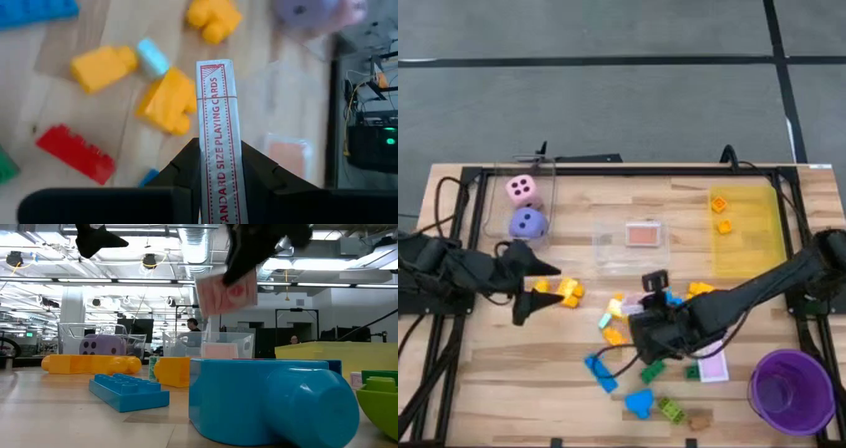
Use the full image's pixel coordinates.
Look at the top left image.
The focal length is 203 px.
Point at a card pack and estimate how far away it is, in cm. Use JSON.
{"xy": [218, 143], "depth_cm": 8.9}
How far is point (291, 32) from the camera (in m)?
0.40
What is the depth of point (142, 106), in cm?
21.7
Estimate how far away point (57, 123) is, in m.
0.19
